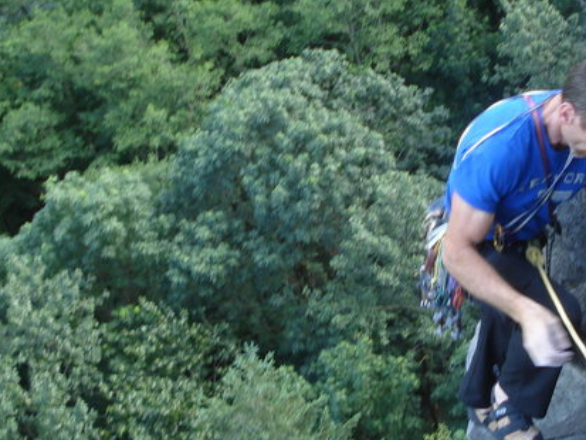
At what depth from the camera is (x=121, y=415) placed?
1714 centimetres

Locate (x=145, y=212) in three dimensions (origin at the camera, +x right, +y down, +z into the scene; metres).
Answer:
(-2.58, -0.14, 18.73)

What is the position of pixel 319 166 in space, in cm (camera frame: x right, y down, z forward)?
(44, -86, 1687)

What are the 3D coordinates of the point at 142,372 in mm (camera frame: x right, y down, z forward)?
(-2470, 2522, 17652)

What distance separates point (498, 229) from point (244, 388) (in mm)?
9214

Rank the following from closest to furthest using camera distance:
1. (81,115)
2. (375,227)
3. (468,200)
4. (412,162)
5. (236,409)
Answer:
(468,200) < (236,409) < (375,227) < (412,162) < (81,115)

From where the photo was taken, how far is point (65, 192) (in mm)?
18924

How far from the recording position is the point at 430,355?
692 inches

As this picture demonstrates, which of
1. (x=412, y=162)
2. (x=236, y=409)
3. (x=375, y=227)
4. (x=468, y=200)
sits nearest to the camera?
(x=468, y=200)

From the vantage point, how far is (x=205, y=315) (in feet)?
62.5

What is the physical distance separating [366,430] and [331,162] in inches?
171

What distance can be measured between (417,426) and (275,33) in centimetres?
1185

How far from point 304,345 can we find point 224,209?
2.80 m

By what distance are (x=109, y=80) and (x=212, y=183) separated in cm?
720

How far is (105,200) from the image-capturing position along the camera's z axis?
18.4 m

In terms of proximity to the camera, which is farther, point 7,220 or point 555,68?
point 7,220

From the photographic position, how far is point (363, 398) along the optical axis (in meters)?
16.3

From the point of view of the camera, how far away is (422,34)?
82.0 feet

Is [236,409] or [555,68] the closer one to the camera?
[236,409]

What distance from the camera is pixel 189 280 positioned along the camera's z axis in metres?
18.4

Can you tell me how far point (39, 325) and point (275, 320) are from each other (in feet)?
14.3

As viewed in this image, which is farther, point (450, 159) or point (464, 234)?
point (450, 159)

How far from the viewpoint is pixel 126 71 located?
2393 cm
